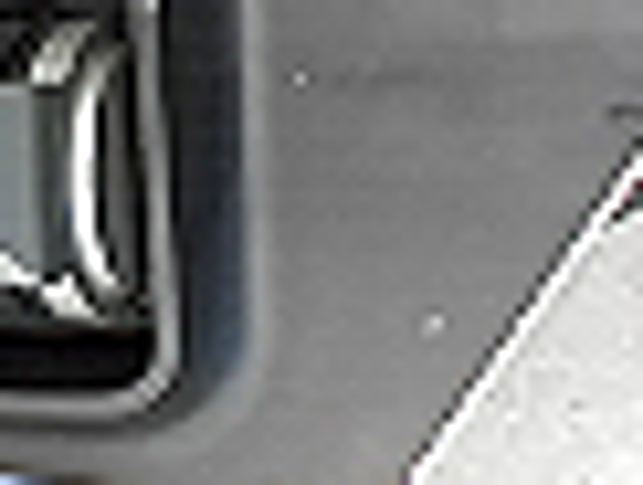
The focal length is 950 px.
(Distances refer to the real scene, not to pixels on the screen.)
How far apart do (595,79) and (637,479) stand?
1.422 ft

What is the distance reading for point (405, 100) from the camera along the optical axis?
0.389m

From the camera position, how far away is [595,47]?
37.7cm

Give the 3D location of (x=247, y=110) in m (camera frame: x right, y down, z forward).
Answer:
(-0.031, -0.055, 0.397)

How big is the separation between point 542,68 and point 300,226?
0.368 ft

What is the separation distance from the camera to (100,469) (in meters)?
0.441

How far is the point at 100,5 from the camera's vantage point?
1.426 ft

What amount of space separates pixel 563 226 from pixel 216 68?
150 mm

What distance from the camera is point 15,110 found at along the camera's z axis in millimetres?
314

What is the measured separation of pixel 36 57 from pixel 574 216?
21.3cm

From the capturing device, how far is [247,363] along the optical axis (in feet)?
1.353

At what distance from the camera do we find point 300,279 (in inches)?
15.85

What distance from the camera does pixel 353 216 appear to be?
0.396 metres

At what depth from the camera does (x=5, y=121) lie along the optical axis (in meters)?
0.311

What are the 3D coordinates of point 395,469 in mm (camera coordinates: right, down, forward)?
(28, 92, 409)

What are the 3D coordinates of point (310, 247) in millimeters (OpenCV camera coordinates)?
(-5, 2, 400)
